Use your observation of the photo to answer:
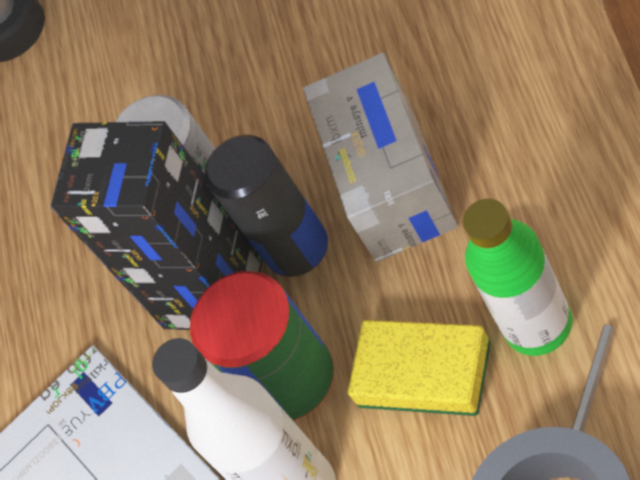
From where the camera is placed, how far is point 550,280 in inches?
46.60

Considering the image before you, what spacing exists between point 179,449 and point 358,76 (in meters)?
0.31

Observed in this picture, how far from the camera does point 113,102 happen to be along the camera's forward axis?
148.2cm

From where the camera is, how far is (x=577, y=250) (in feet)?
4.18

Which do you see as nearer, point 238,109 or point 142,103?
point 142,103

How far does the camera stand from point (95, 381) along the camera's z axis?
1.34 m

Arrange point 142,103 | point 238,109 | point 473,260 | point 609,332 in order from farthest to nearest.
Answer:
1. point 238,109
2. point 142,103
3. point 609,332
4. point 473,260

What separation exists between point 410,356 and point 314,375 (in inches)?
2.79

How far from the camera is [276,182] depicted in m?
1.24

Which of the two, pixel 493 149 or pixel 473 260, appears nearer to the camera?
pixel 473 260

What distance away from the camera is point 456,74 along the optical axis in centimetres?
138.2

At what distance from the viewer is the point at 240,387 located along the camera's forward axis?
111.6cm

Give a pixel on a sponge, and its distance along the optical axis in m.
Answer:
[420,367], 1.240 m

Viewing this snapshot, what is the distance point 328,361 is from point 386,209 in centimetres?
12.0

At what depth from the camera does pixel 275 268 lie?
1331 mm

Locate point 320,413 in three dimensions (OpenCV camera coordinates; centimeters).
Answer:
(0.0, 12.8, 127.9)

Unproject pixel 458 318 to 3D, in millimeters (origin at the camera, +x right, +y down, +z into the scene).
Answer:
(102, 58, 1279)

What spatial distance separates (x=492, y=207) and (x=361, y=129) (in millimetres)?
199
